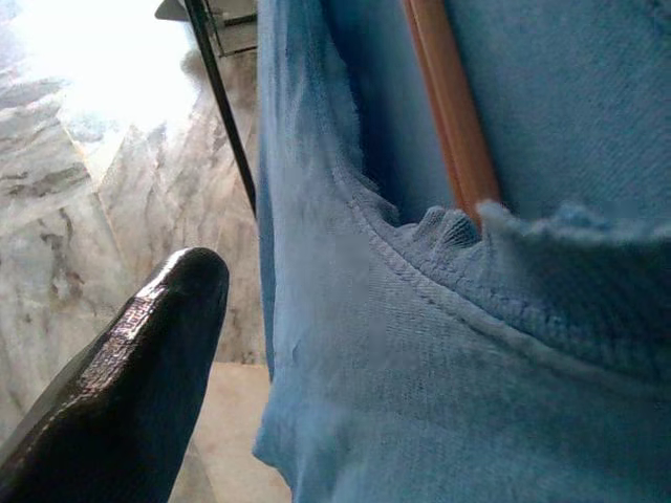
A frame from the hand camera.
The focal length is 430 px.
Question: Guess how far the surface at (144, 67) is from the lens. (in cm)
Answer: 116.6 centimeters

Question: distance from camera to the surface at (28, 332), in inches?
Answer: 31.1 inches

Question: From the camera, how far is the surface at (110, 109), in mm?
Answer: 1083 millimeters

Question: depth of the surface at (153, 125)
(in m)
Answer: 1.046 meters

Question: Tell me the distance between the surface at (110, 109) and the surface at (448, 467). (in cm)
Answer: 124.2 centimeters

